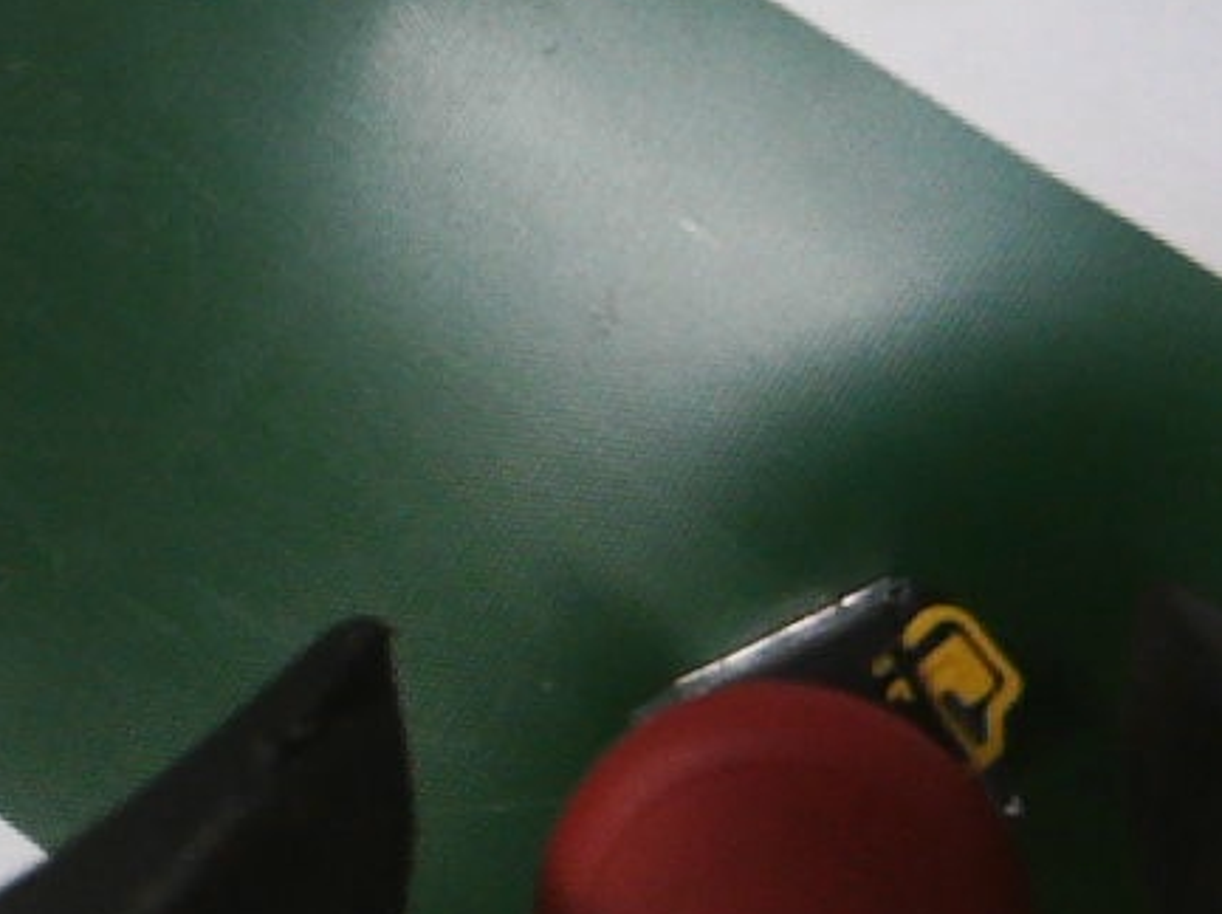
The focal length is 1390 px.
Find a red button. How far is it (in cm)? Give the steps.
Location: (780, 873)
Edge pixels: (548, 863), (1020, 863)
Apparent span = 1020 - 548 = 472 px
Actual span ≈ 3.7 cm
Depth = focal length × actual span / apparent span = 1390 × 3.7 / 472 = 10.9 cm
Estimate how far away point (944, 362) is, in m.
0.177
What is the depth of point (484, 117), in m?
0.187
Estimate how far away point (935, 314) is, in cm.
17.8
